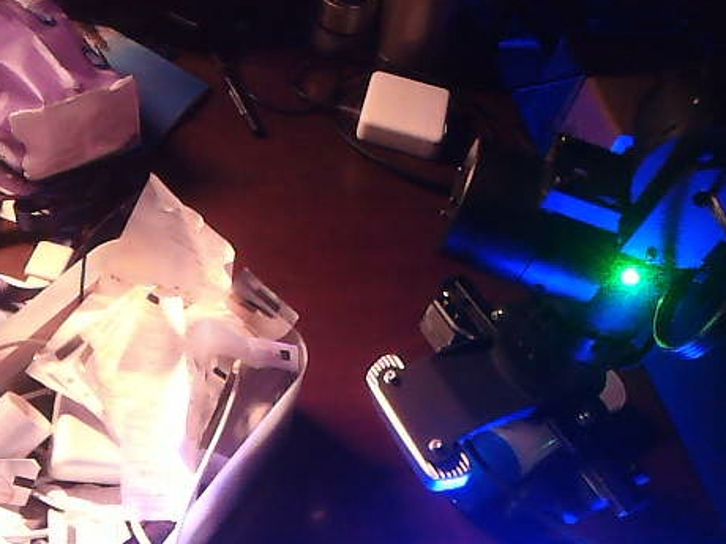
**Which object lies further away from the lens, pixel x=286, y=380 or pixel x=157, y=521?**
Pixel x=286, y=380

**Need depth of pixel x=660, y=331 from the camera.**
0.324m

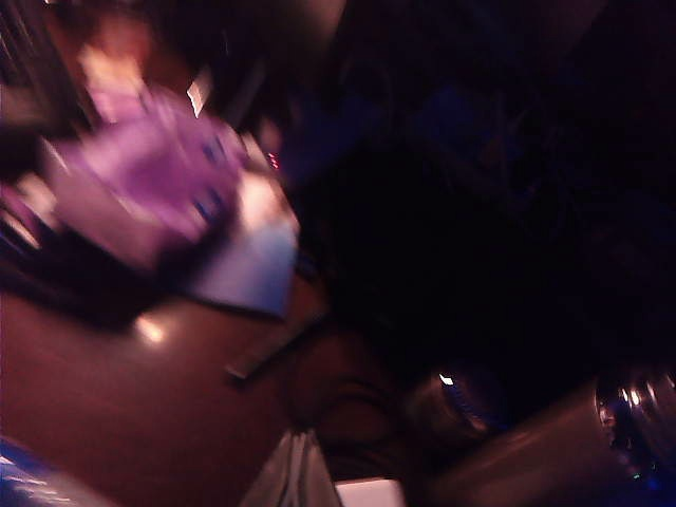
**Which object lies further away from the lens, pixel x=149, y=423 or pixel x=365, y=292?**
Pixel x=365, y=292

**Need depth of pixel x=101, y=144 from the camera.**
0.358m

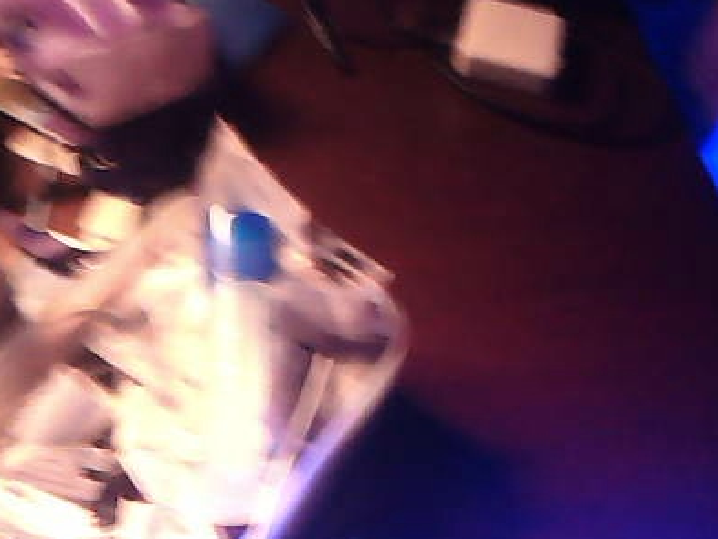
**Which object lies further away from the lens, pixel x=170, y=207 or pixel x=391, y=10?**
Pixel x=391, y=10

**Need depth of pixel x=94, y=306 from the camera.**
0.419m

